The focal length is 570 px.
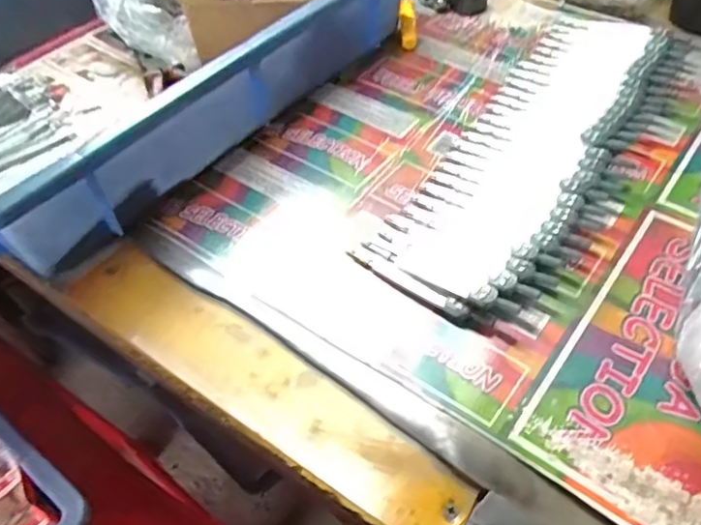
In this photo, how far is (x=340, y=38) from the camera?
50.0cm

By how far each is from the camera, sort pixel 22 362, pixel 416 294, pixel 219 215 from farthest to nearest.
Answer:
pixel 22 362 → pixel 219 215 → pixel 416 294

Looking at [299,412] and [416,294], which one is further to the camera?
[416,294]

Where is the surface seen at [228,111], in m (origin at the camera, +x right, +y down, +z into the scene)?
(-0.088, -0.109, 0.432)

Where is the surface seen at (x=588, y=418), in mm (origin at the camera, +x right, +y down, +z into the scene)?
(133, 87, 308)

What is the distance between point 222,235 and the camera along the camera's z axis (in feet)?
1.339

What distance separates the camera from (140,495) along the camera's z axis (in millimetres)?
655

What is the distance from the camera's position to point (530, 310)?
35.9 cm

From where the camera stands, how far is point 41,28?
621 mm

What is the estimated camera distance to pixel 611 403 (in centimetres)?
31.2

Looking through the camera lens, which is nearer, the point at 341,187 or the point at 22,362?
the point at 341,187

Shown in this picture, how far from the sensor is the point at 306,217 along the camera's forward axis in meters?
0.420

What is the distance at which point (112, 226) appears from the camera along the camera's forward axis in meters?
0.401

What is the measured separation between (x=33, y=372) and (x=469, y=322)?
1.086 m

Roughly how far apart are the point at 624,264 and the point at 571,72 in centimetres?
21.1

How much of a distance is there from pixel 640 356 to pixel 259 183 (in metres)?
0.289

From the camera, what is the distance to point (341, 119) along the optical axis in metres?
0.487

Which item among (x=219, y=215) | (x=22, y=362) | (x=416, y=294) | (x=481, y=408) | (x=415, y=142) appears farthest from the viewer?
(x=22, y=362)

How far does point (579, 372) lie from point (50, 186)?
32.9 centimetres

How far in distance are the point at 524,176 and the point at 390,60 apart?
191 millimetres

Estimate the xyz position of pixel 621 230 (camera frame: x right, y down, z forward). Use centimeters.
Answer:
(19.2, -2.2, 40.0)

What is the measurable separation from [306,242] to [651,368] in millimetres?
234

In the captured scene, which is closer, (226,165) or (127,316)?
(127,316)
